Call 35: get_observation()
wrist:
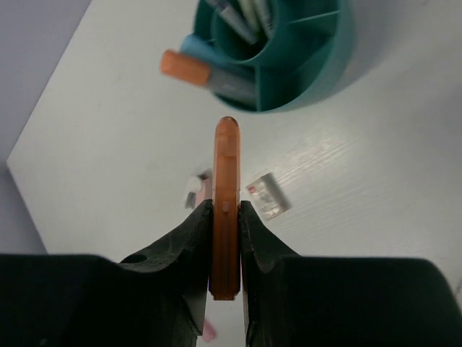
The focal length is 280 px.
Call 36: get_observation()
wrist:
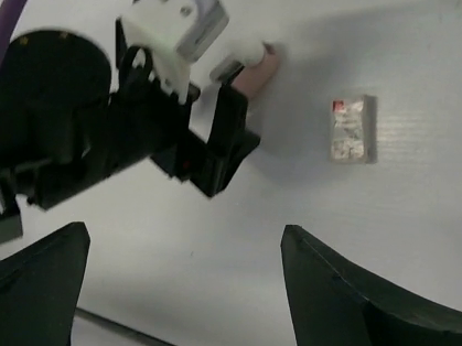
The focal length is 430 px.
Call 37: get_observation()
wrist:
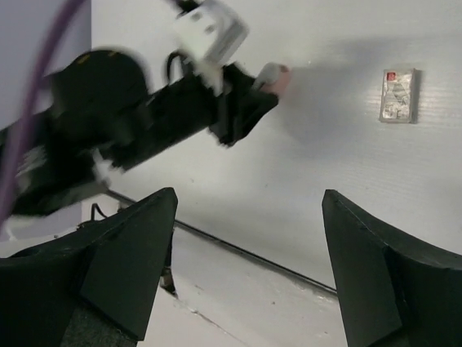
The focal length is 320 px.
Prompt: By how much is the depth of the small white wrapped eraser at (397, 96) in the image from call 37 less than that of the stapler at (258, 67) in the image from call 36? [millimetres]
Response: 61 millimetres

